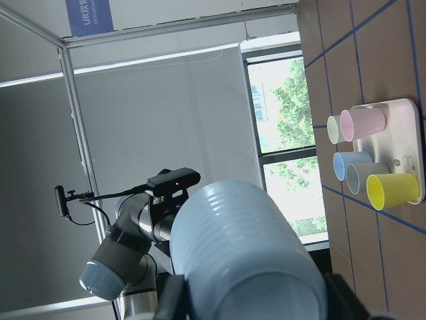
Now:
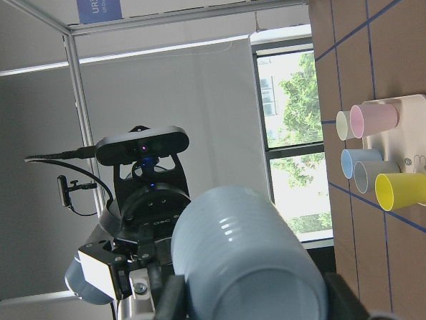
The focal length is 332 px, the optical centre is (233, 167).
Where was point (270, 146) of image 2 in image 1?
[263, 151]
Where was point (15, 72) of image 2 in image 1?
[11, 83]
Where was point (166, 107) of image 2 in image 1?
[160, 116]
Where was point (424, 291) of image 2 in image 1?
[417, 287]
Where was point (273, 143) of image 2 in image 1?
[266, 148]
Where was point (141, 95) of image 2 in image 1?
[135, 104]
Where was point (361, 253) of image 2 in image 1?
[355, 253]
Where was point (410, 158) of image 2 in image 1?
[399, 159]
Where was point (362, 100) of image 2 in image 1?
[351, 105]
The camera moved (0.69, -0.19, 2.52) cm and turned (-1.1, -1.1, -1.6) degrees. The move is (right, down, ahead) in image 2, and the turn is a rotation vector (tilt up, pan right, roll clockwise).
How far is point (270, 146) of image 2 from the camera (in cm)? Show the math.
Match in image 1: (263, 151)
Lens distortion: small
Corrected for the turn = (263, 151) rotated by (1.1, 1.1, 1.6) degrees = (270, 146)
Parallax in x = 270 - 270 = 0 px, too small to triangulate
Depth by eye ≈ 245.9 cm
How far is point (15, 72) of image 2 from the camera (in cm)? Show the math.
Match in image 1: (11, 83)
Lens distortion: small
Corrected for the turn = (11, 83) rotated by (1.1, 1.1, 1.6) degrees = (21, 71)
Parallax in x = 21 - 15 = 6 px, too small to triangulate
Depth by eye ≈ 222.7 cm
